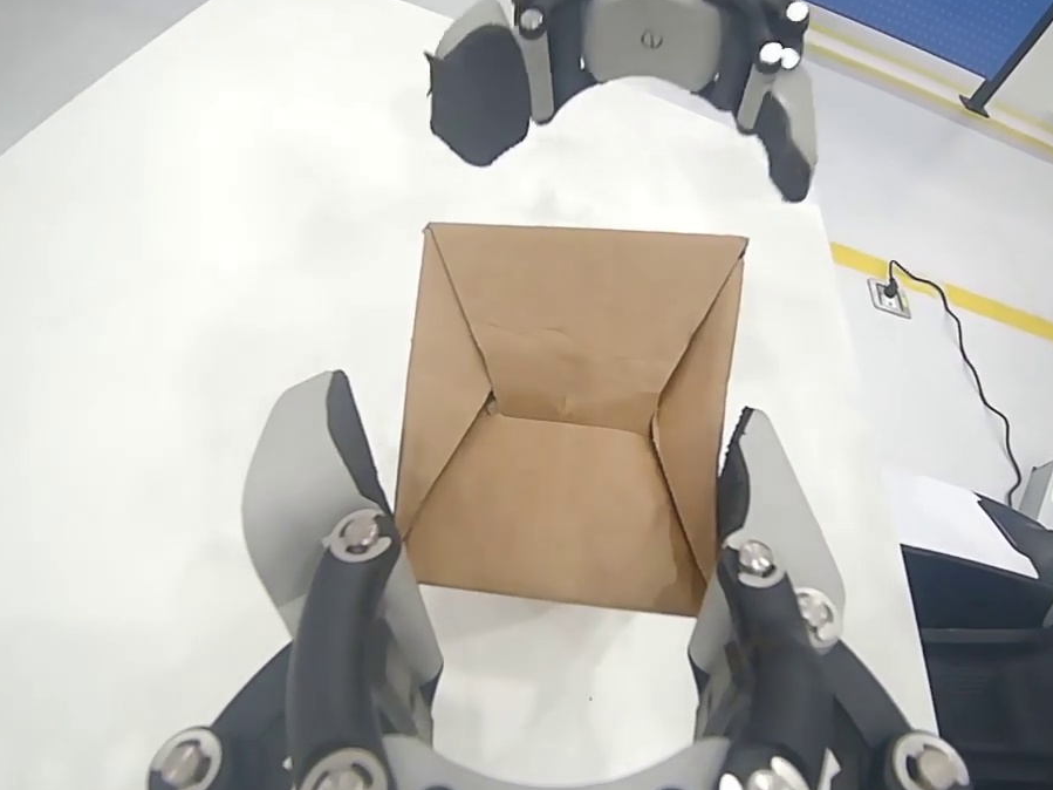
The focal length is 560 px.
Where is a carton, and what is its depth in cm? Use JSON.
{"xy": [571, 320], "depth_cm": 12.4}
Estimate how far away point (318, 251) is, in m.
0.342
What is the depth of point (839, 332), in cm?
45.6
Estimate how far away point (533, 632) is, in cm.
25.5
